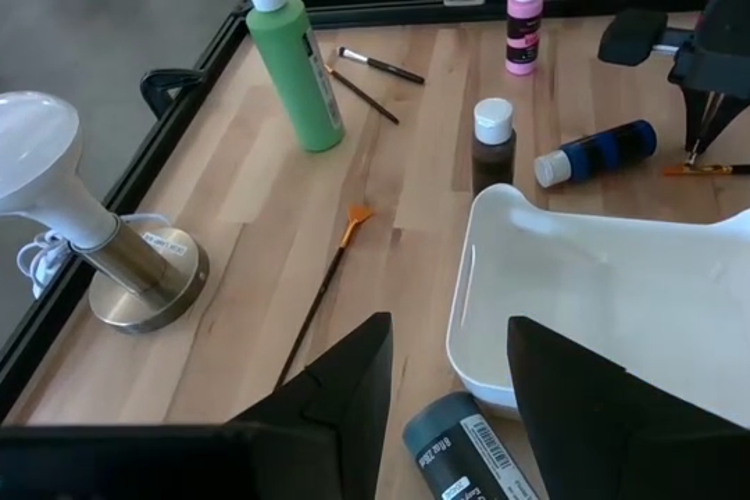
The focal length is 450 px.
Ranking the objects by how close they appear to the image's bottom edge, closest first, does the dark bottle at [493, 152] rank above the teal bottle at [289, 75]? Answer in JSON. Answer: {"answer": "yes"}
Knock the dark bottle at [493, 152] into the teal bottle at [289, 75]: which way does the teal bottle at [289, 75] go on camera, left or right? Answer in JSON. Answer: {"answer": "left"}
Should I advise someone starting from the dark bottle at [493, 152] to search to the right in the image for the teal bottle at [289, 75]? Answer in JSON. Answer: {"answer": "no"}
If this image were displayed mirrored, would the part of the white tray at [665, 293] show up on the right or left half? Answer in JSON. Answer: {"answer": "left"}
From the viewpoint of someone looking out from the camera, is the white tray at [665, 293] on their right or left? Answer in JSON. Answer: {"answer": "right"}
